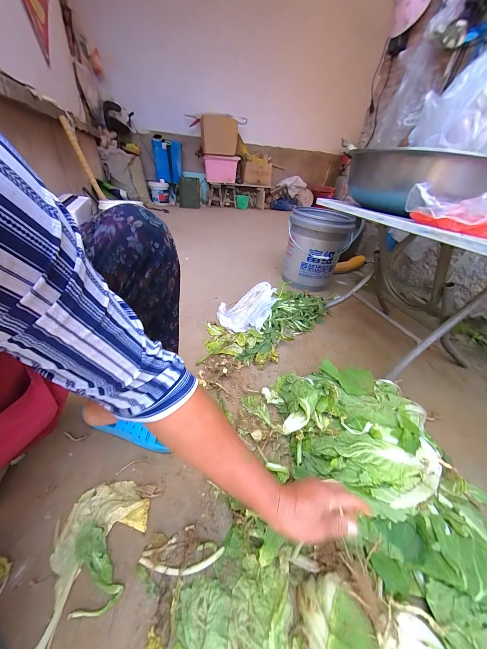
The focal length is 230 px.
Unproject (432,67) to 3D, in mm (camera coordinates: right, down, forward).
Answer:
(829, -1127, 991)

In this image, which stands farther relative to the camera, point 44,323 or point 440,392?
point 440,392

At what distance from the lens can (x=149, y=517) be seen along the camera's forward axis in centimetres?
40.2

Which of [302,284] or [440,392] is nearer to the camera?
[440,392]

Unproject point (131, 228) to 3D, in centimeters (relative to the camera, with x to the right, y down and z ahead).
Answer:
(-14.5, -12.5, 29.2)

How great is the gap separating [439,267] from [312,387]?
463mm

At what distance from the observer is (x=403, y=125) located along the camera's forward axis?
1.052m

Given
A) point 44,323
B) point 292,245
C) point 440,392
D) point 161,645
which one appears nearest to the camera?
point 44,323

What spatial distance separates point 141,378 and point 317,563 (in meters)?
0.411

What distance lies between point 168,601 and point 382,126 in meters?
2.045

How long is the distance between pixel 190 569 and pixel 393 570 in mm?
309

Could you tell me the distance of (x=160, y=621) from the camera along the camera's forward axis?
301 mm

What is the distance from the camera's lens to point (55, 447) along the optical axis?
1.560 feet

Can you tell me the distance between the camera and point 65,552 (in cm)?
35.2

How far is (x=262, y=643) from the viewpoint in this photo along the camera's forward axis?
0.959 ft

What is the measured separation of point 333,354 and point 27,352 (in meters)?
0.817

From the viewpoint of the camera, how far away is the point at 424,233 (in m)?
0.446

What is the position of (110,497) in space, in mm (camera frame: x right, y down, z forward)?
(-244, 318, 414)

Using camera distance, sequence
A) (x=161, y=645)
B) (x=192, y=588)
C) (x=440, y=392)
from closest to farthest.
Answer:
(x=161, y=645) < (x=192, y=588) < (x=440, y=392)

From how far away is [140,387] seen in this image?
0.228m

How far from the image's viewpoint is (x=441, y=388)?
2.359 feet

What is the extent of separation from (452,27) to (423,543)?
159.3 centimetres

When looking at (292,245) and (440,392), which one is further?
(292,245)
